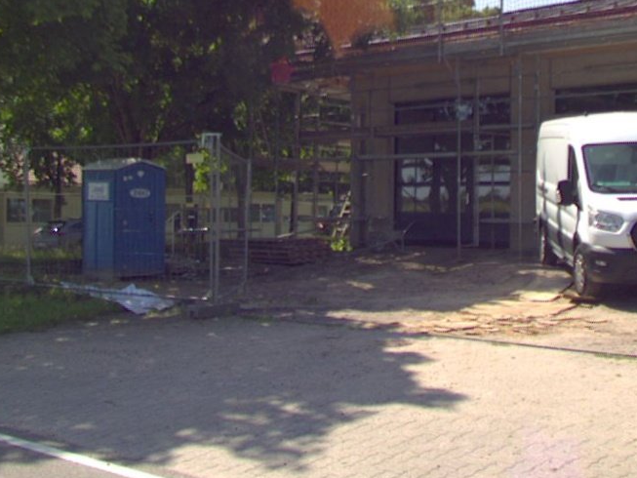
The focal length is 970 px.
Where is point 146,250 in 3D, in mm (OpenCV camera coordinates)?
(-3179, 201, 18233)

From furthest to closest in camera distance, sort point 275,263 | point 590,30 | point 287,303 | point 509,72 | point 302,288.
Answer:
point 509,72, point 275,263, point 590,30, point 302,288, point 287,303

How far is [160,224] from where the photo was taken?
1834 centimetres

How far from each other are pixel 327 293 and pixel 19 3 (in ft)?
21.0

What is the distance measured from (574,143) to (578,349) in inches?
224

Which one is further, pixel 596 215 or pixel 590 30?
pixel 590 30

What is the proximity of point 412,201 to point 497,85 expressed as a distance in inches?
215

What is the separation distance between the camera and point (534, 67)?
21.5 m

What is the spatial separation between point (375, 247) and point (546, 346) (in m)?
14.2

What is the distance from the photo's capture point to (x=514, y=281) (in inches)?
588

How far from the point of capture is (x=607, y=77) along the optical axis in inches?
799

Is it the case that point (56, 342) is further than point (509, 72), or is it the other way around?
point (509, 72)

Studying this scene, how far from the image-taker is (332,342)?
921 cm

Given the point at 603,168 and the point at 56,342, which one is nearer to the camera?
the point at 56,342

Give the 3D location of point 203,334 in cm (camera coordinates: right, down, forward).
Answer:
(-118, 95, 1015)

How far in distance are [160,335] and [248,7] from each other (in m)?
8.58

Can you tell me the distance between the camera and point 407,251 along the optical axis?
23779 mm

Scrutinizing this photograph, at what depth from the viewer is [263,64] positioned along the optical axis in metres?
16.9

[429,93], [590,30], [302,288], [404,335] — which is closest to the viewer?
[404,335]

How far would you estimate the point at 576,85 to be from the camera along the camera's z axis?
20.8 m

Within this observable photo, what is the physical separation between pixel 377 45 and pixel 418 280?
278 inches

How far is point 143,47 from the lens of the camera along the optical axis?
55.6 ft

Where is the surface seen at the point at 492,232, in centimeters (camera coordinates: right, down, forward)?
(395, -15, 2203)
